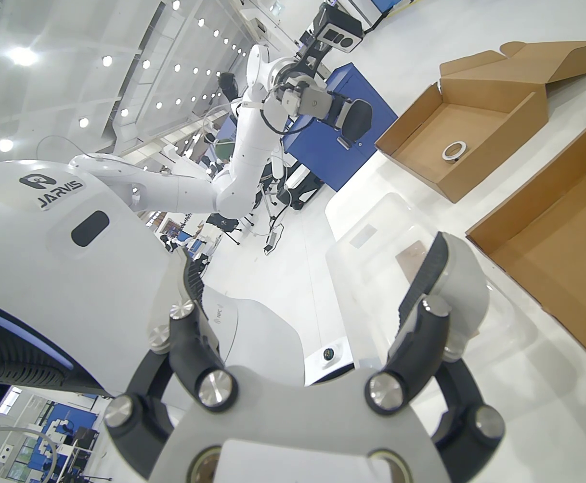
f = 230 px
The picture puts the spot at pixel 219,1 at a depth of 15.3 ft.
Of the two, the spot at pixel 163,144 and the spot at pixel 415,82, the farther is the spot at pixel 163,144.
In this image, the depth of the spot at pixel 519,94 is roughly 1.2 ft.
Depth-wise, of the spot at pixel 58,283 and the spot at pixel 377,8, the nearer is the spot at pixel 58,283.
